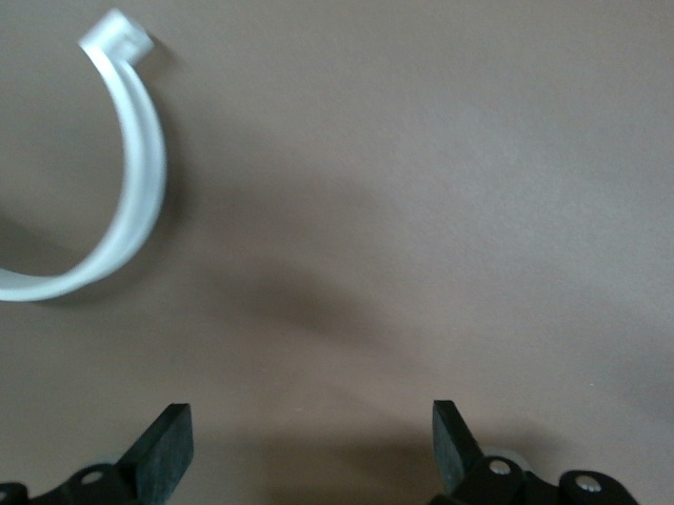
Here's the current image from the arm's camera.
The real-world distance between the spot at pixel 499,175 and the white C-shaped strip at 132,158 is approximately 18.8 centimeters.
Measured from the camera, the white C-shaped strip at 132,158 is 20.1 centimeters away.
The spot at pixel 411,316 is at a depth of 23.3 centimeters.
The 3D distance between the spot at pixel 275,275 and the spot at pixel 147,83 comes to 12.3 centimeters.
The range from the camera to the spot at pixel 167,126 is 22.0 centimeters.
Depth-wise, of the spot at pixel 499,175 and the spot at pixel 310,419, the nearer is the spot at pixel 499,175.
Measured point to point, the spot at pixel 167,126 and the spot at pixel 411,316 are 17.0 centimeters apart.
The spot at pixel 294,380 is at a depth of 24.4 centimeters.
